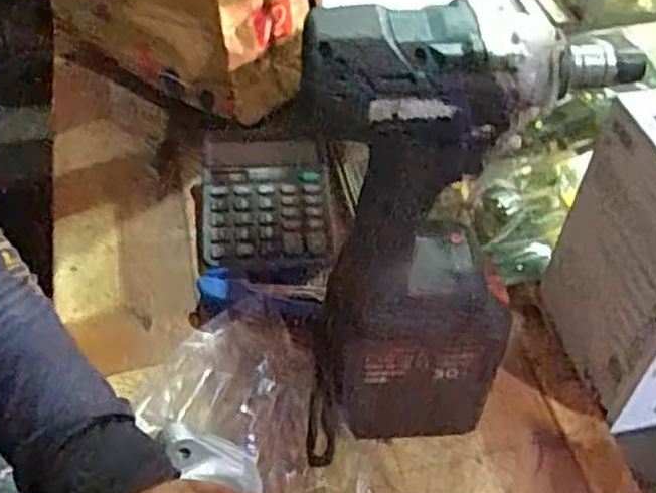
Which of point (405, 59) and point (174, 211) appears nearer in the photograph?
point (405, 59)

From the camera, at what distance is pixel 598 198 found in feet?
1.848

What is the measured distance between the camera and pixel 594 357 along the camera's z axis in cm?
59.5

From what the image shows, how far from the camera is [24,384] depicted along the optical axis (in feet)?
1.220

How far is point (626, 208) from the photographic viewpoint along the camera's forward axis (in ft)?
1.735

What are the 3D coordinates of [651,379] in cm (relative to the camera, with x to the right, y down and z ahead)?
(22.0, 9.1, 53.0)

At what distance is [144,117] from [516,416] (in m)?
0.506

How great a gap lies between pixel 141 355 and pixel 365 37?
36.5 cm

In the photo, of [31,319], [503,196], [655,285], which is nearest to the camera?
[31,319]

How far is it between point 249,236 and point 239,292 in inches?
2.88

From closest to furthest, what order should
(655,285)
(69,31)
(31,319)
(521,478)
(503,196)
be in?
(31,319) < (655,285) < (521,478) < (503,196) < (69,31)

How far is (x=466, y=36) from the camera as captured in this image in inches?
13.92

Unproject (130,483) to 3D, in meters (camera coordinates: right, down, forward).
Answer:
(-0.096, 0.115, 0.378)

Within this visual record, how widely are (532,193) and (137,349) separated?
376 millimetres

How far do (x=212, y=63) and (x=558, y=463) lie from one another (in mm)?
489

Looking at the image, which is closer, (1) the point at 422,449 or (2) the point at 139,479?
(2) the point at 139,479

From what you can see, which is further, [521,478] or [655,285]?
[521,478]

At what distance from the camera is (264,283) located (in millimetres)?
655

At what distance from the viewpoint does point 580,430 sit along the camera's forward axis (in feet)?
1.922

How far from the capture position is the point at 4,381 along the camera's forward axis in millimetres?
369

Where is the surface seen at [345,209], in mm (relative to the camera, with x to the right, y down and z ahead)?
(16, -34, 724)

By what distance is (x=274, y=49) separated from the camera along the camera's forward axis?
789 millimetres

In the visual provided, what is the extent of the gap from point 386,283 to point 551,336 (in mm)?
228
